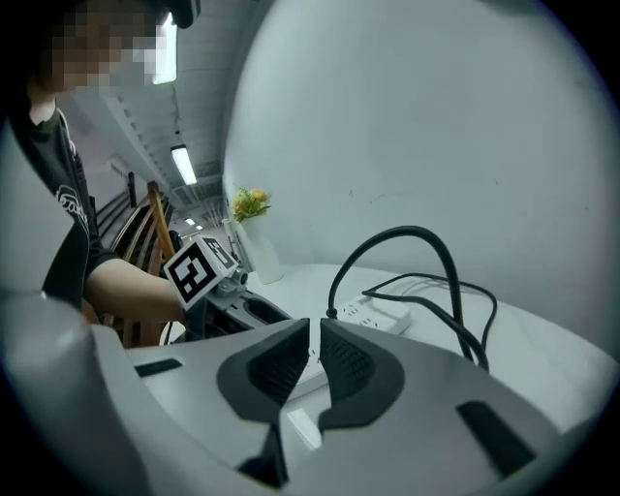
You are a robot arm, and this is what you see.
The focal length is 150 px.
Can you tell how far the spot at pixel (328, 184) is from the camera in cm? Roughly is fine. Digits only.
45
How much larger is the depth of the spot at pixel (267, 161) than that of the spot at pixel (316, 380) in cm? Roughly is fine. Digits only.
61
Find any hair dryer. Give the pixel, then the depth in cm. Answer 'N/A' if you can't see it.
N/A
